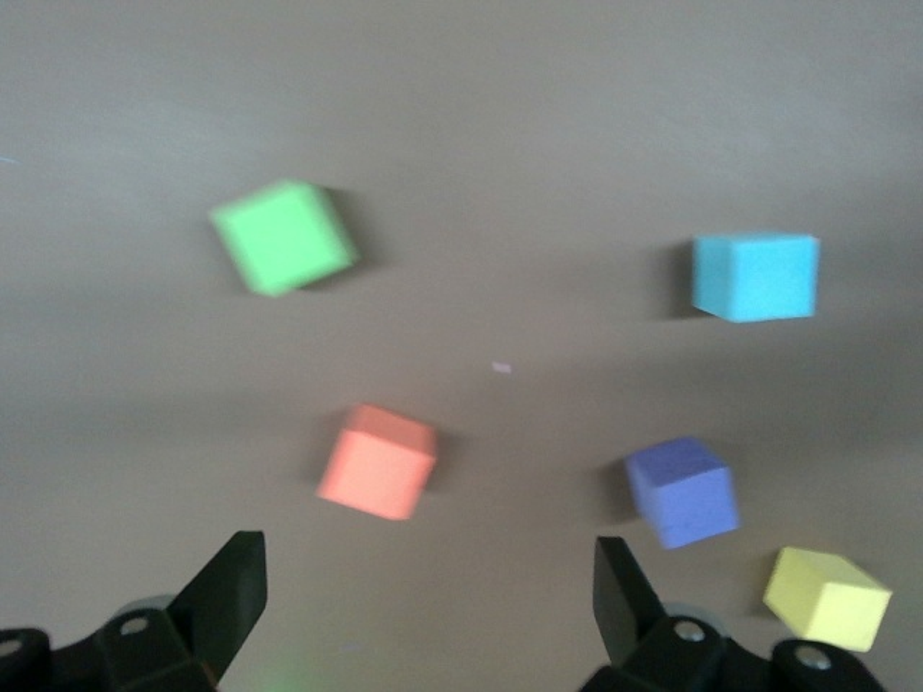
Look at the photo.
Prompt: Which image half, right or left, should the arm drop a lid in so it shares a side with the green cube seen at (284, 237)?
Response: left

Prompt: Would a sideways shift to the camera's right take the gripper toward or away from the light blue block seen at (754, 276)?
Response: toward

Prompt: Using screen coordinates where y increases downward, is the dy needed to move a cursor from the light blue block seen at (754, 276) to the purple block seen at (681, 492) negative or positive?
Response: positive

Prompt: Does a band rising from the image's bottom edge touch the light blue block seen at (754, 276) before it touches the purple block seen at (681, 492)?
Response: no

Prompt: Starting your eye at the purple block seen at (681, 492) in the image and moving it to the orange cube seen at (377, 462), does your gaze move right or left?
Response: left

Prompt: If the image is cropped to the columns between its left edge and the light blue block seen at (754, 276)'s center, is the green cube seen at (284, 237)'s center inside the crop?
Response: yes

